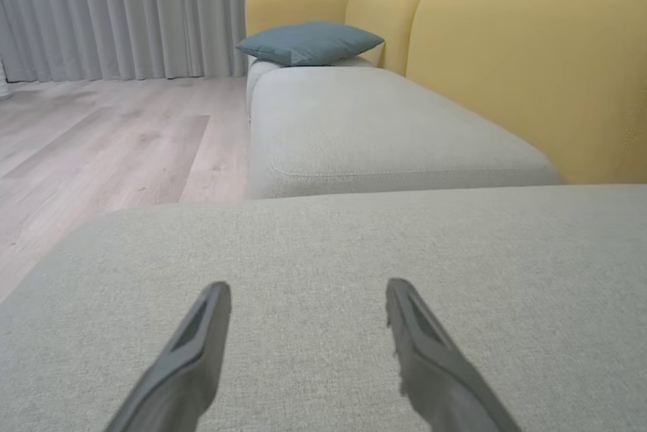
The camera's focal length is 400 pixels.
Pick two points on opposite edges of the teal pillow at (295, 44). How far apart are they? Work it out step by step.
Real size ≈ 64.8 cm
Opposite edges: (237, 46), (383, 41)
Apparent size = √((383 − 237)² + (46 − 41)²) = 146 px
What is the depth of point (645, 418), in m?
0.232
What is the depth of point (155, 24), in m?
3.246
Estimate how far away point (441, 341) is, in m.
0.082
